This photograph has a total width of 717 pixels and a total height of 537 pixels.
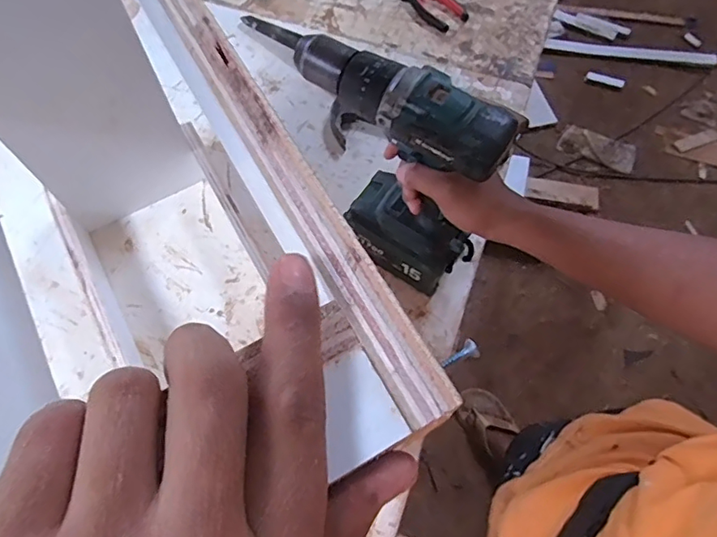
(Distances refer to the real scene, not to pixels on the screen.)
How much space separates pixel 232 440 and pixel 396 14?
0.849 meters

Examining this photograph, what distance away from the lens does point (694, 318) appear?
0.405 m

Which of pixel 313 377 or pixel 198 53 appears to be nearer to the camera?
pixel 313 377

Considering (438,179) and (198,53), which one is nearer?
(198,53)

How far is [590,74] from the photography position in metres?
1.815

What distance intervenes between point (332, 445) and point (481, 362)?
1362mm

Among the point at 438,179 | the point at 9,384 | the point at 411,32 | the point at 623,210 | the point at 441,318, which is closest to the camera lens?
the point at 9,384

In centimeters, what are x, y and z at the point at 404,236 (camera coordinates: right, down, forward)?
(4.9, -3.5, 57.0)

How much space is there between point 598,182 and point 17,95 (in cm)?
155.7

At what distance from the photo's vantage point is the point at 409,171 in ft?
1.560

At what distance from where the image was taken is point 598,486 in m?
0.431

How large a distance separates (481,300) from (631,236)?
3.373 ft

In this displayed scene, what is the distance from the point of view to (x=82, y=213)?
648 millimetres

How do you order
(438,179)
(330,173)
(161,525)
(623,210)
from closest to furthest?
(161,525) → (438,179) → (330,173) → (623,210)

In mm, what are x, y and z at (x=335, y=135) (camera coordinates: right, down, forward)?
(-33, -186, 734)

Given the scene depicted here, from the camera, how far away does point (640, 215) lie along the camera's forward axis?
1.650 metres

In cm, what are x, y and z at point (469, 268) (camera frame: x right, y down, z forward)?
(13.8, 0.0, 65.9)

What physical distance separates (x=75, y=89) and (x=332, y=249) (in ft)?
1.631

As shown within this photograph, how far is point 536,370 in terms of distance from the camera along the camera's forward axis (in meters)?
1.411

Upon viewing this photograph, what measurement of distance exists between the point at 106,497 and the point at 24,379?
0.813ft

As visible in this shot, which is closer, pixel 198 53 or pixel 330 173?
pixel 198 53

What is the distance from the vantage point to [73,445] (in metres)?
0.128

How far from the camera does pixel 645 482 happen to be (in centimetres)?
36.9
